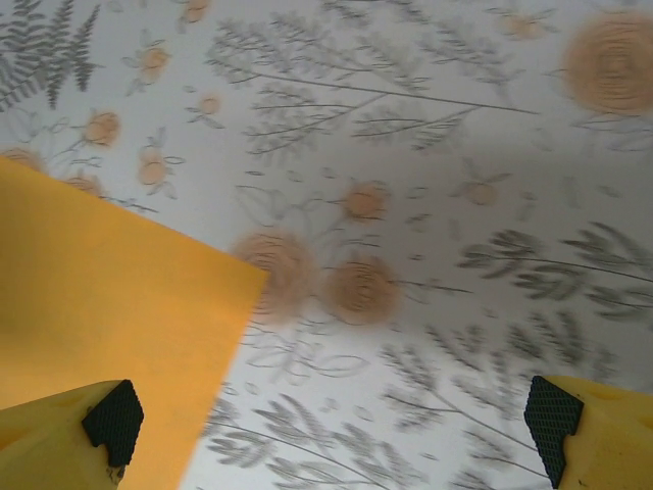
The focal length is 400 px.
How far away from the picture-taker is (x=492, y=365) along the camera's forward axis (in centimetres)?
15.4

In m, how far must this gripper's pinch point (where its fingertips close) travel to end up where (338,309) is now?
0.075

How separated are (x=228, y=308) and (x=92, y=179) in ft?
0.322

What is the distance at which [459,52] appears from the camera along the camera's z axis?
175 mm

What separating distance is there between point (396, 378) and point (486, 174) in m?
0.092

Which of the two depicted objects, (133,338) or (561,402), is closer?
(561,402)

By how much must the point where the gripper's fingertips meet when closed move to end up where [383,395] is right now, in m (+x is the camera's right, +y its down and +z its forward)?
(0.020, 0.025, 0.066)

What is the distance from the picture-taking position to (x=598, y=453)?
0.071m

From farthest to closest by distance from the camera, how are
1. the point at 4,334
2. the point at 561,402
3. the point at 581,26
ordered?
1. the point at 4,334
2. the point at 581,26
3. the point at 561,402

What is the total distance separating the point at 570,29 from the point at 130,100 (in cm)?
20.8

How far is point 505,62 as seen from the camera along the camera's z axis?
0.171 m

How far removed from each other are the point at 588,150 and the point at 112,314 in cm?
21.9

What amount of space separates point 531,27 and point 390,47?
0.061 m

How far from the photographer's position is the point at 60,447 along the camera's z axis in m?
0.067

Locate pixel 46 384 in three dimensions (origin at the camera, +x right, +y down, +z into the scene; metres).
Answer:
(-0.133, 0.066, 0.185)

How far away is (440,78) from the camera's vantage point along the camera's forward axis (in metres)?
0.175

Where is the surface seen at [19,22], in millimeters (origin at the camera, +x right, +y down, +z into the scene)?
(-172, -123, 220)

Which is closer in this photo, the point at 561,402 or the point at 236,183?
the point at 561,402

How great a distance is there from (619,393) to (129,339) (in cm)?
18.2

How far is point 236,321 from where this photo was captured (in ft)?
0.572

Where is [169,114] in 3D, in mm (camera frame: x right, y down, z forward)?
(-79, -64, 195)

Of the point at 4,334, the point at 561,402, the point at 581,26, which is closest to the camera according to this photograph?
the point at 561,402

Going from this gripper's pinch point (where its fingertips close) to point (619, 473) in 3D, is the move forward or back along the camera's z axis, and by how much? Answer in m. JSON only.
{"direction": "back", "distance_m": 0.027}

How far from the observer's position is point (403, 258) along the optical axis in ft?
0.545

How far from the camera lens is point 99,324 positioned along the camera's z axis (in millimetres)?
185

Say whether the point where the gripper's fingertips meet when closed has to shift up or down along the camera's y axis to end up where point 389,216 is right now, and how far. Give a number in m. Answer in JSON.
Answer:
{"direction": "up", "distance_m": 0.047}

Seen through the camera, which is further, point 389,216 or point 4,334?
point 4,334
